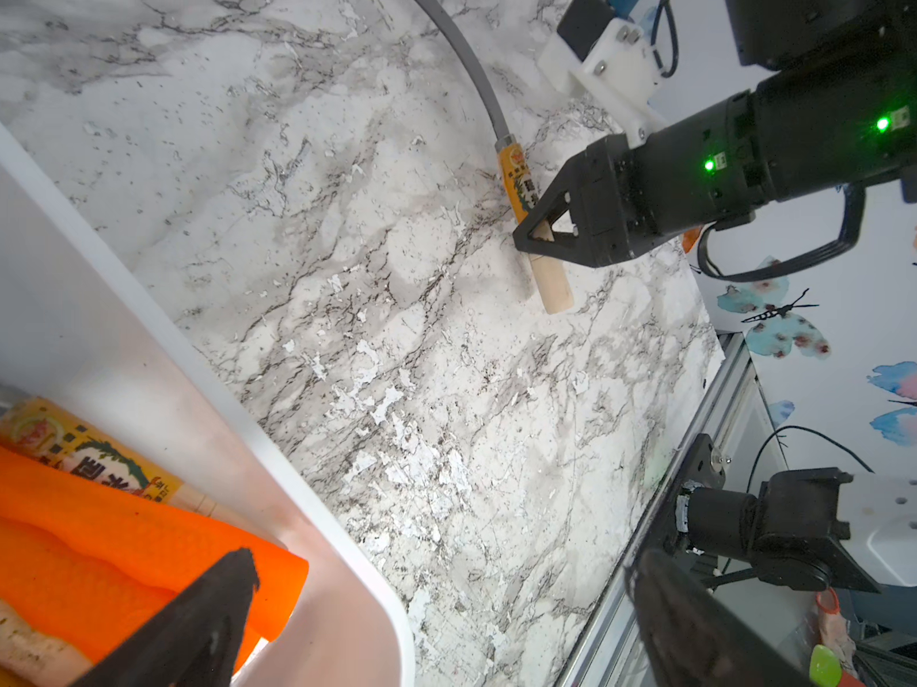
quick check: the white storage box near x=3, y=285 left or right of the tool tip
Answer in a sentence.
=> I'd say left.
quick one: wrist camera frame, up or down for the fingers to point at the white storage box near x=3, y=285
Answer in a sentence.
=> Head up to aim at the white storage box near x=3, y=285.
